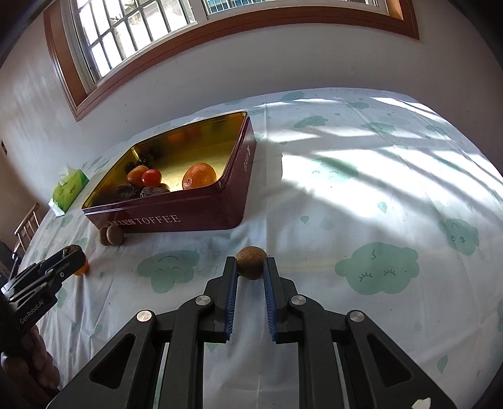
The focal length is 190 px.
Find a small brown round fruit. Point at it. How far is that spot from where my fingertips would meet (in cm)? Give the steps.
Where the fingertips would meet: at (251, 267), depth ≈ 12.9 cm
Small brown round fruit: at (250, 262), depth ≈ 12.0 cm
Forward = object depth − fingertip depth = 12.0 − 12.9 = -0.9 cm
Right of the fingertips ≈ -0.1 cm
Down from the fingertips ≈ -0.6 cm
Straight-line distance = √(forward² + right² + down²) = √((-0.9)² + (-0.1)² + (-0.6)²) = 1.1 cm
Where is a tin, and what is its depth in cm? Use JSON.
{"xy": [176, 217], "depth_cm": 17.3}
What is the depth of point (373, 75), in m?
0.425
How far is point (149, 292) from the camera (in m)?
0.149
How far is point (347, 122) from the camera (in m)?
0.270
